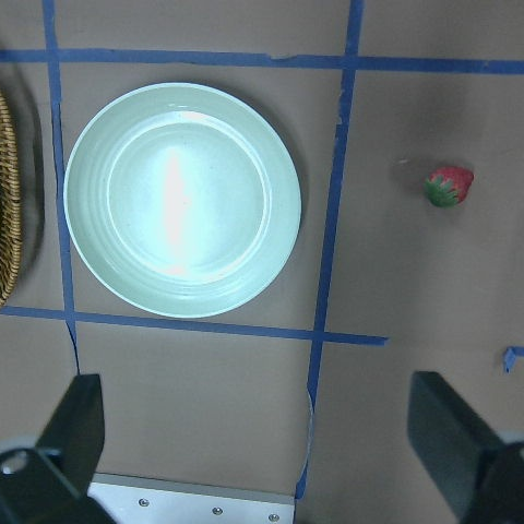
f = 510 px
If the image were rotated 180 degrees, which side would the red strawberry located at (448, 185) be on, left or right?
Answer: Left
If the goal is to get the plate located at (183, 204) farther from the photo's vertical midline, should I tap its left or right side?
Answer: Right
